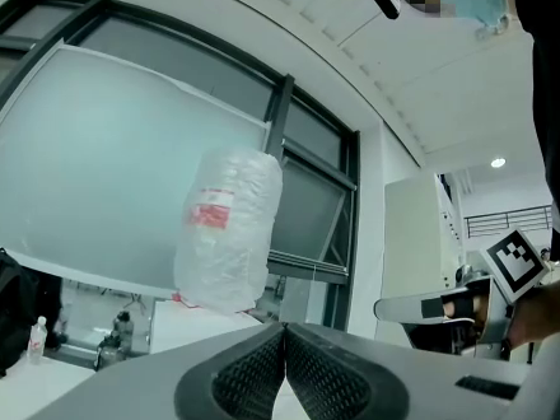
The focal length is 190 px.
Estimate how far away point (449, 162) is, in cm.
239.9
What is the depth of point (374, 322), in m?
1.374
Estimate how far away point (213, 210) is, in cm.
47.5
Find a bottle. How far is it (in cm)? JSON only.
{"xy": [228, 232], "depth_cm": 47.2}
